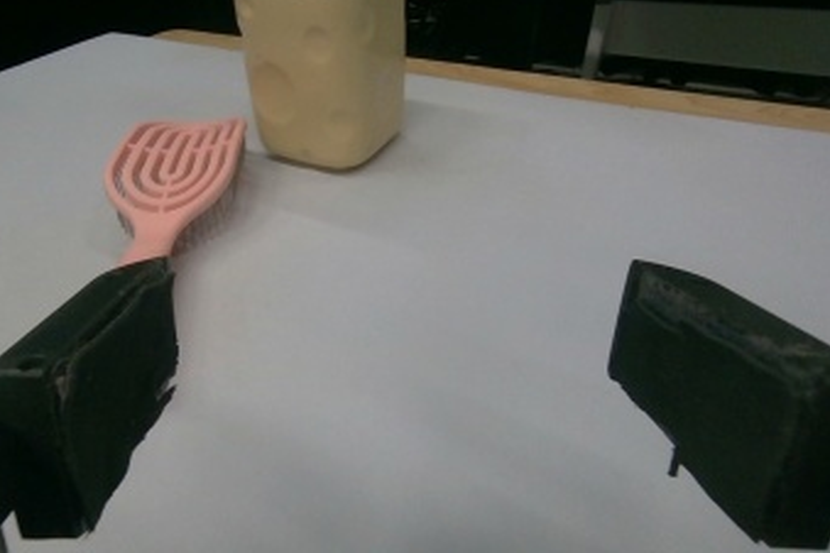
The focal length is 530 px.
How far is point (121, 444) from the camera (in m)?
0.07
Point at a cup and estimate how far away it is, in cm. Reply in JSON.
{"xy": [324, 64], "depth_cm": 29.3}
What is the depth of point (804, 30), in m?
1.29
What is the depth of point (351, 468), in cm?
18.2
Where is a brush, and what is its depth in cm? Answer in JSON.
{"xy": [170, 174], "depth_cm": 29.3}
